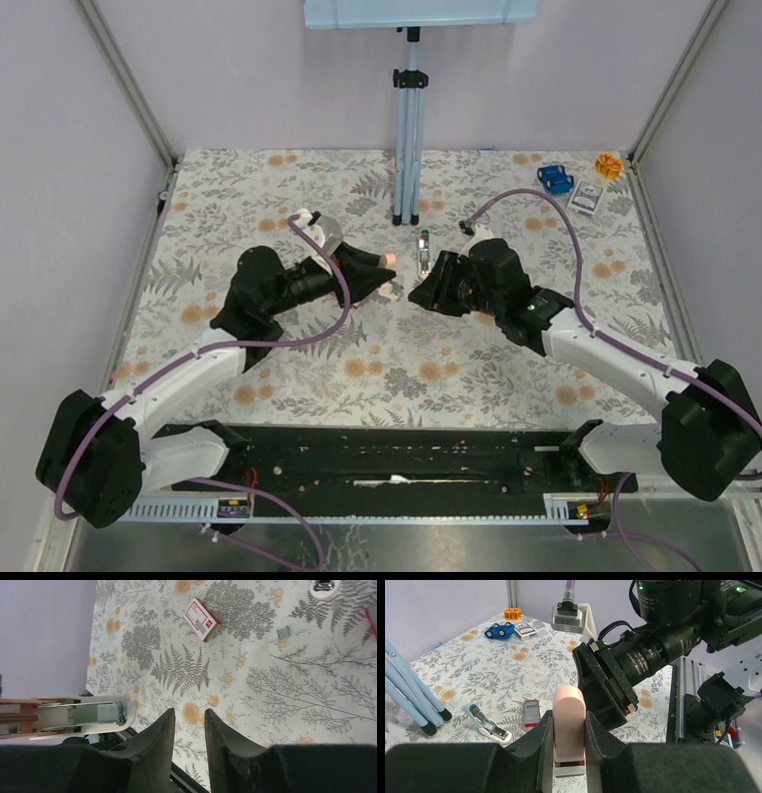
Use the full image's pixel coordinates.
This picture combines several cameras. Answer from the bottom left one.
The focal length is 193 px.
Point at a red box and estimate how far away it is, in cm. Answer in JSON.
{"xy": [202, 618], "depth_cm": 30.6}
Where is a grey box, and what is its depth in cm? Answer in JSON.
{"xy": [283, 633], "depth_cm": 24.3}
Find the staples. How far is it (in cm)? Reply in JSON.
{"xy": [106, 712], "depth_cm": 13.4}
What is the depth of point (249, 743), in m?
0.080
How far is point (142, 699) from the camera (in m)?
0.445
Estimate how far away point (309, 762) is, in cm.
3.1
